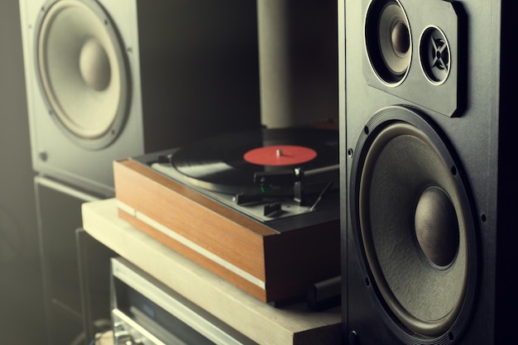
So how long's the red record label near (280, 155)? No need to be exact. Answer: About 10 centimetres, I think.
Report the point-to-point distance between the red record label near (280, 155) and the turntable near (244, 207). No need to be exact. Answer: roughly 19 centimetres
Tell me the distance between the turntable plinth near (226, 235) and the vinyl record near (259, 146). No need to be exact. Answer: 29 centimetres
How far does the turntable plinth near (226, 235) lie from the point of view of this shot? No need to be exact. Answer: I'd say 160 centimetres.
